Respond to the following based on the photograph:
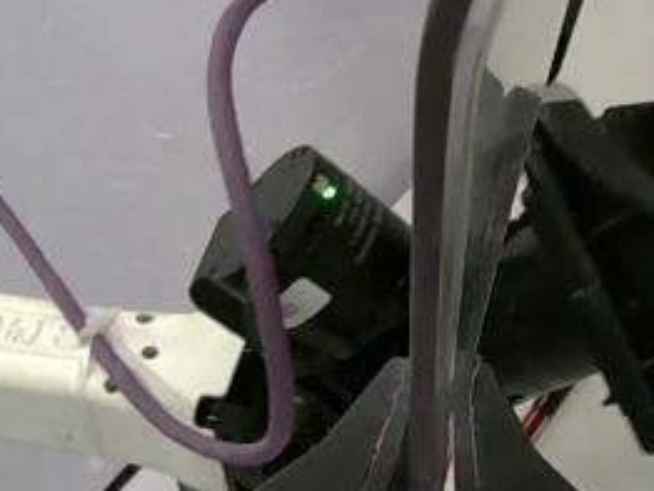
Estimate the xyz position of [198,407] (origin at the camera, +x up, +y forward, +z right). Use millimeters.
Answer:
(-63, 389, -48)

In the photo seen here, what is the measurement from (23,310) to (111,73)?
1.651ft

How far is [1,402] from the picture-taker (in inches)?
16.40

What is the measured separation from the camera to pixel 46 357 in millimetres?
410

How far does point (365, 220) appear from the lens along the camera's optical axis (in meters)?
0.32

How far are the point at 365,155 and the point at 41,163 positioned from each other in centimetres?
29.6

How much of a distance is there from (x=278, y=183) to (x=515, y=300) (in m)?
0.09

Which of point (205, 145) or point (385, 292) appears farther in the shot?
point (205, 145)

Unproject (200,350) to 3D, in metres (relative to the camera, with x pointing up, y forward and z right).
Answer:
(-0.042, 0.405, -0.049)

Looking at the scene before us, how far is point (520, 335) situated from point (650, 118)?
0.287 feet

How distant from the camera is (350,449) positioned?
10.9 cm

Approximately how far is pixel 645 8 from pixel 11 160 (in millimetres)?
572

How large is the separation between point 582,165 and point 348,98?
0.71 meters

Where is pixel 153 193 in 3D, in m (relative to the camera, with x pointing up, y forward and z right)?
(0.048, 0.943, -0.156)

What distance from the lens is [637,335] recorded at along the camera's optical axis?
0.842ft

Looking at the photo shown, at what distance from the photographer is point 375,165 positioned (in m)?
0.98

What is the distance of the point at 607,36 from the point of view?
2.821ft

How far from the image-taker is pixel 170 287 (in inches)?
38.46

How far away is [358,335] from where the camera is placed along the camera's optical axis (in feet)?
1.09
